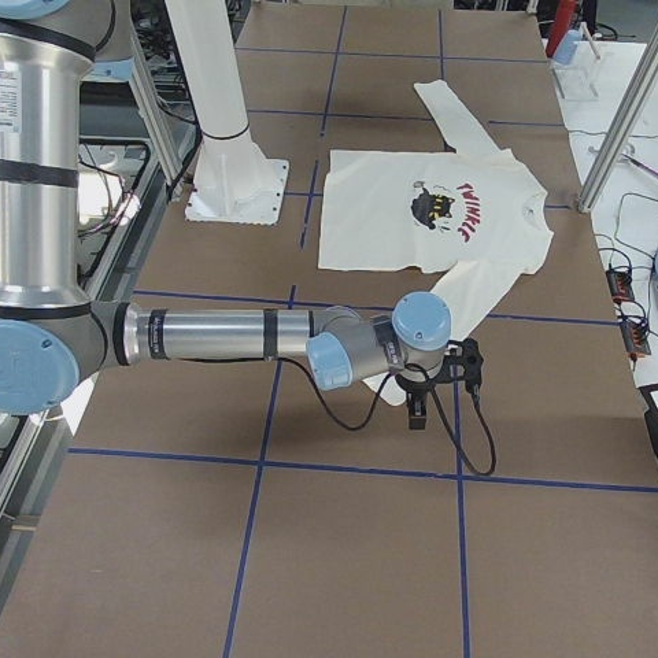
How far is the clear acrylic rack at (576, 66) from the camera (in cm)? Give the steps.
Real span ≈ 23.7 cm
Opposite edges: (576, 34), (576, 99)
Apparent span = 99 - 34 = 65 px
Focal length ≈ 510 px
Depth = focal length × real span / apparent span = 510 × 23.7 / 65 = 186.0 cm
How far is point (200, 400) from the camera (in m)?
1.10
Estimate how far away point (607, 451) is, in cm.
103.5
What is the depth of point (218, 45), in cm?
109.6
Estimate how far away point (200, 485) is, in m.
0.99
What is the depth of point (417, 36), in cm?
203.2
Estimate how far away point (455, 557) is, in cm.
92.1
